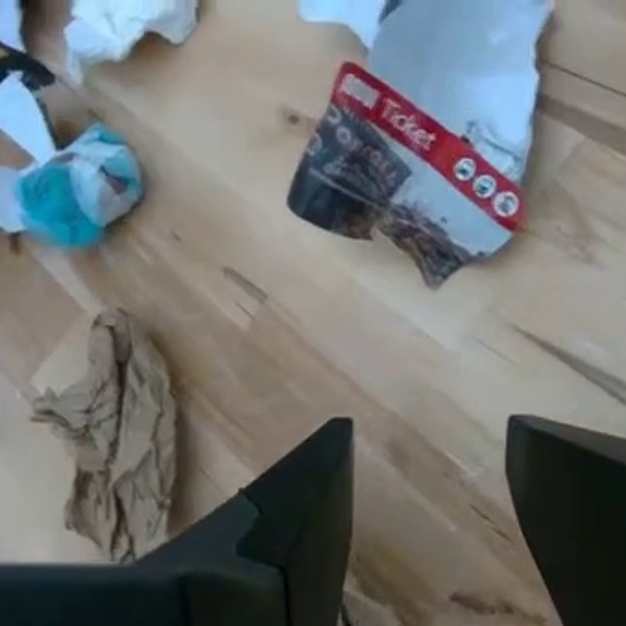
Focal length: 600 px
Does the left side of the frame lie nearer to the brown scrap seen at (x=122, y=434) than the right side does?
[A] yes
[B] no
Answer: [A] yes
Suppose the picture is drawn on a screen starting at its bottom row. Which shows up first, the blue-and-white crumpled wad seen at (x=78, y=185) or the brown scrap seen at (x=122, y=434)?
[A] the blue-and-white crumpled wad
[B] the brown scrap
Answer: [B] the brown scrap
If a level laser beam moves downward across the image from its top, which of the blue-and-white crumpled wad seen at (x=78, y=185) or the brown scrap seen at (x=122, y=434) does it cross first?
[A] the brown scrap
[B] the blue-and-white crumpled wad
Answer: [B] the blue-and-white crumpled wad
